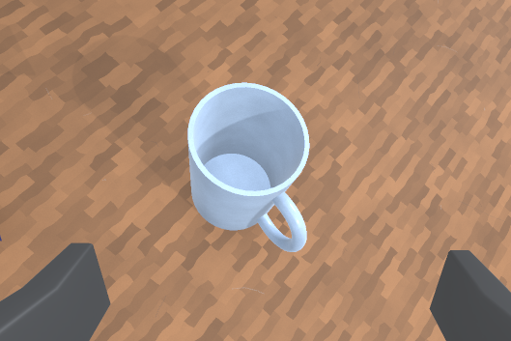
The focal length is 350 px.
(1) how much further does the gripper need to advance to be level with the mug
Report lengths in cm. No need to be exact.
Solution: 22 cm in the pointing direction.
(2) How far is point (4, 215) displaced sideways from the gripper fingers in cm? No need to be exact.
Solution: Roughly 20 cm left for point (4, 215).
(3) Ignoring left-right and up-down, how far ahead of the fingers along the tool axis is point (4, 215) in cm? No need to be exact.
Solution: Point (4, 215): 15 cm.
